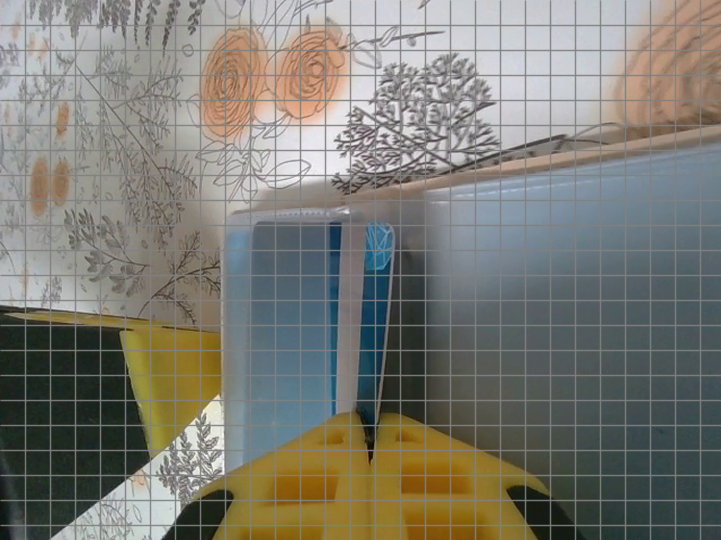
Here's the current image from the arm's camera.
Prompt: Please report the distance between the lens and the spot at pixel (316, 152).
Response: Estimated at 13.0 cm.

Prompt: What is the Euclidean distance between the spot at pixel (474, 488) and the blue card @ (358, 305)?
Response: ~4.4 cm

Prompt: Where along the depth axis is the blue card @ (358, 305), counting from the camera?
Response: Roughly 9.6 cm.

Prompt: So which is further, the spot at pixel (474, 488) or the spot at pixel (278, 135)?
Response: The spot at pixel (278, 135).

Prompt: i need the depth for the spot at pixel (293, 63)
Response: 13.7 cm, roughly.

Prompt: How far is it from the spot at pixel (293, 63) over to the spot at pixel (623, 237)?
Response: My estimate is 10.8 cm.

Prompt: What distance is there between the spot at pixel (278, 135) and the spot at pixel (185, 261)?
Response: Approximately 6.8 cm.

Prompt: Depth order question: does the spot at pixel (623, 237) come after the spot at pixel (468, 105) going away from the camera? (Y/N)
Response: N

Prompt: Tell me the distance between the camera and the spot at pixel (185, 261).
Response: Its depth is about 17.5 cm.

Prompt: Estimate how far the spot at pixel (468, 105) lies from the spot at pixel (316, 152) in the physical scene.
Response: approx 4.8 cm

